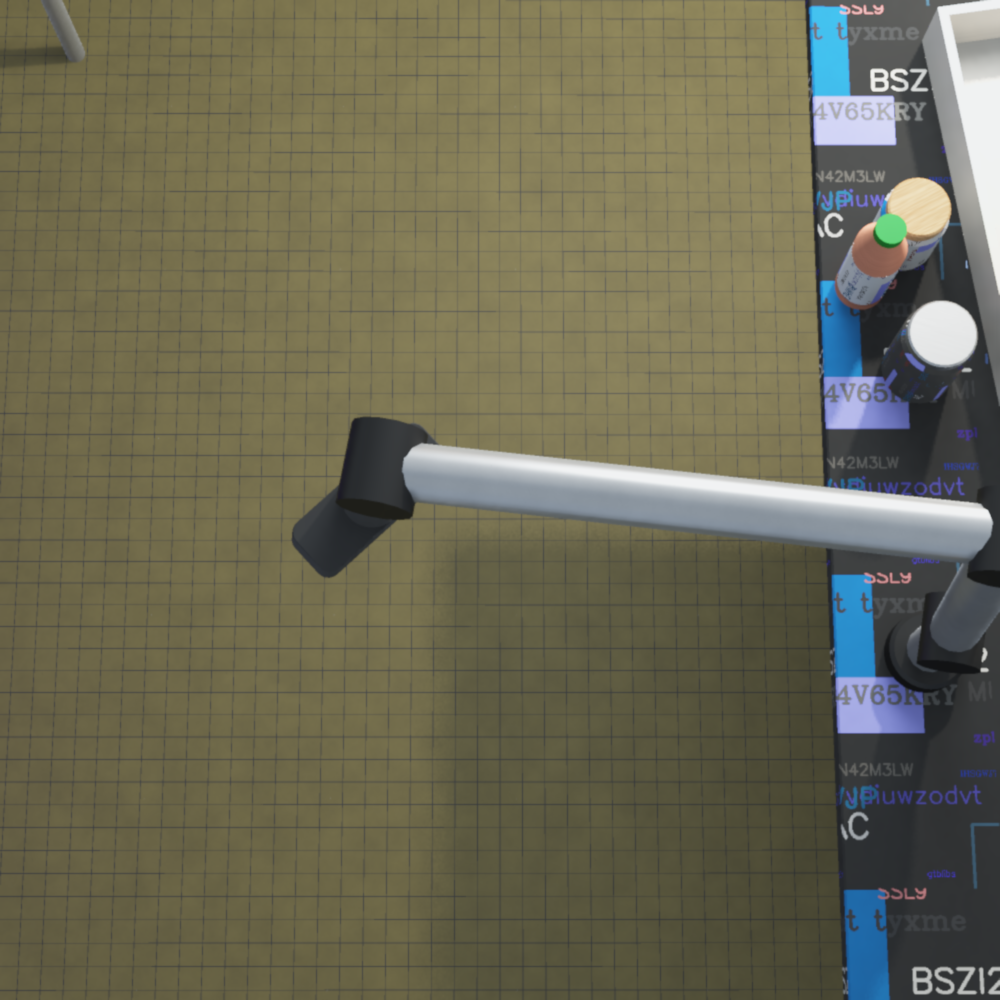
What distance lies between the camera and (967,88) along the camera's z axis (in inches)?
81.34

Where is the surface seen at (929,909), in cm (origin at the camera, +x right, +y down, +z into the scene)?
(40.9, 39.0, 187.9)

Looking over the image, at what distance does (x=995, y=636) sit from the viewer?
193.8 centimetres

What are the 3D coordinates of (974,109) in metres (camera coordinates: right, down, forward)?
(0.496, -0.408, 2.061)

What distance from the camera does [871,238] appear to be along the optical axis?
1.881 m

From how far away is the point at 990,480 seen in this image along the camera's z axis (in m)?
1.974

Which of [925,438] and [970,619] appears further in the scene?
[925,438]

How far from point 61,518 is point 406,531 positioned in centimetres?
49.9

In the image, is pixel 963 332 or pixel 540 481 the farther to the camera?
pixel 963 332

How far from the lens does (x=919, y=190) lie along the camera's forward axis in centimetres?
194.1

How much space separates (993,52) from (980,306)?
28.4 cm

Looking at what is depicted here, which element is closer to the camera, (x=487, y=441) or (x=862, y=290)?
(x=862, y=290)

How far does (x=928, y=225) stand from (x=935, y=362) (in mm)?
151

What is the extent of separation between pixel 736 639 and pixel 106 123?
4.008 ft

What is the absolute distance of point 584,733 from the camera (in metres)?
2.781

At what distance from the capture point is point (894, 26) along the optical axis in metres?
2.085

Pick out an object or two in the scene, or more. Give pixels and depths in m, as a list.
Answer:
- jar (929,351): 1.875 m

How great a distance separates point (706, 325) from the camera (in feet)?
9.574
